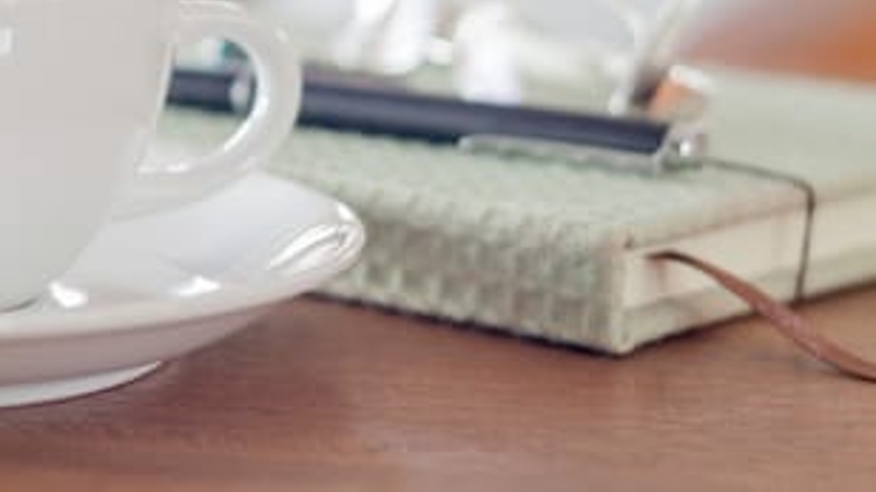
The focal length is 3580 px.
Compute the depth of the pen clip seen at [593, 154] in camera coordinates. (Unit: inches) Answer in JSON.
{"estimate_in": 25.9}
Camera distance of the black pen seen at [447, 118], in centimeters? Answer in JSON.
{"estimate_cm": 67.6}
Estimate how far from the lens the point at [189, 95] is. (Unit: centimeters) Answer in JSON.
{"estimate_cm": 72.0}
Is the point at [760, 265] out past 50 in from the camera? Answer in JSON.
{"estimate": false}
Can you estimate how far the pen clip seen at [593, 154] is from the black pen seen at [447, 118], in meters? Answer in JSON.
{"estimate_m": 0.032}
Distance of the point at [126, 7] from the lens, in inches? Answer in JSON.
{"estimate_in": 21.8}
